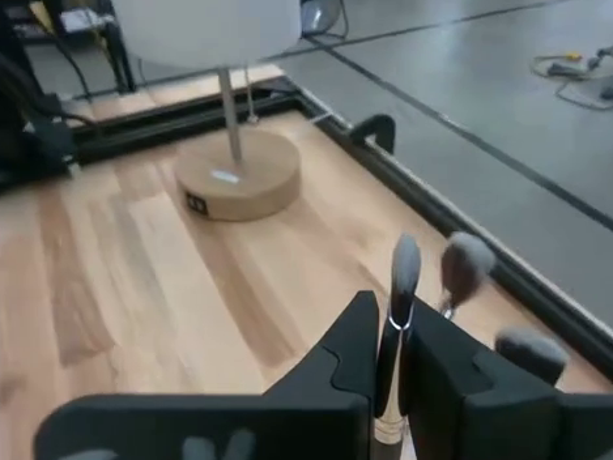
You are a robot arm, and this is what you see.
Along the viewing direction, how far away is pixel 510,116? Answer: 238.4 centimetres
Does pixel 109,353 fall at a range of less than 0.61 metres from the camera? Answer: Yes
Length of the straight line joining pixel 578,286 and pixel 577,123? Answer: 131.9 centimetres
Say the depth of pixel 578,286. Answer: 144.8 centimetres
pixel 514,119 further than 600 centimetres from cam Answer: No
